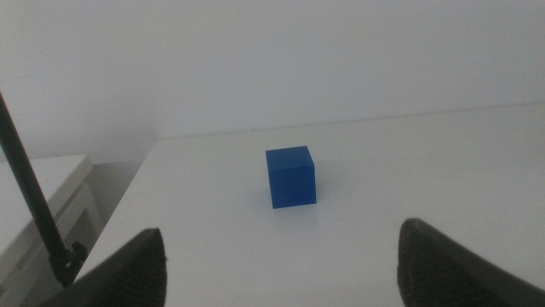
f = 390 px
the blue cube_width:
4.9 cm
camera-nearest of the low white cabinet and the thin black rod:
The thin black rod
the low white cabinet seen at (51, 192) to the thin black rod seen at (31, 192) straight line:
12.4 cm
